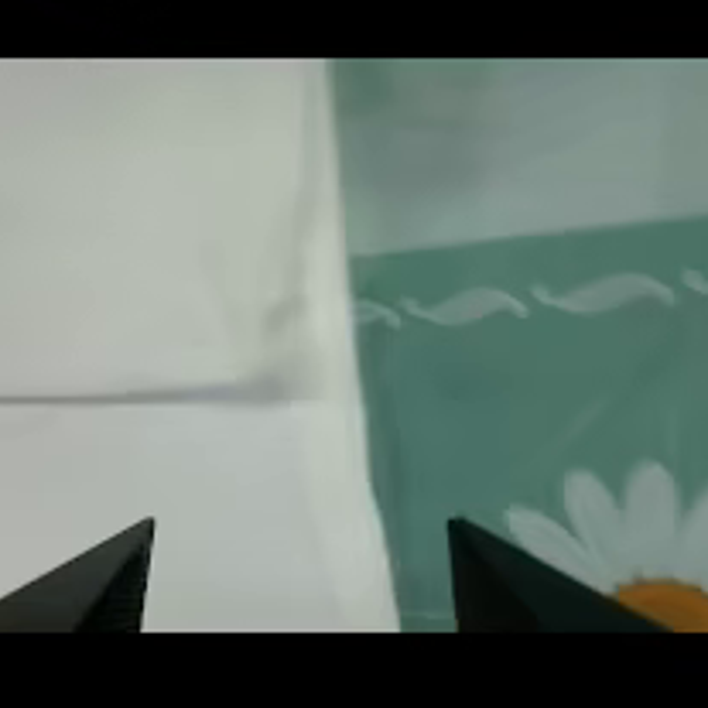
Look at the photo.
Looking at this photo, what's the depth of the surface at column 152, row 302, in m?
0.270 m
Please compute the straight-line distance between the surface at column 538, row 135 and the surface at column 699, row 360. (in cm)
7.6 cm
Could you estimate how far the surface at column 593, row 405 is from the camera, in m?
0.237 m
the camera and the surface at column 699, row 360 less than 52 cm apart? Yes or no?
yes
